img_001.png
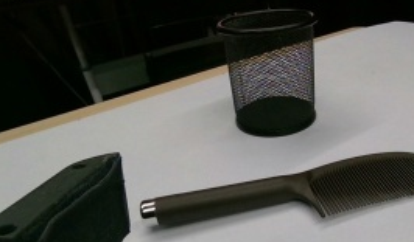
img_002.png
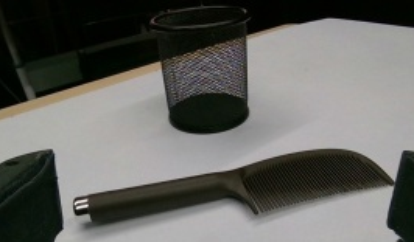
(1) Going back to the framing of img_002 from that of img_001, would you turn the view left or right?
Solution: right
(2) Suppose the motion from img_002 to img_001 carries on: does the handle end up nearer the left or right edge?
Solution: right
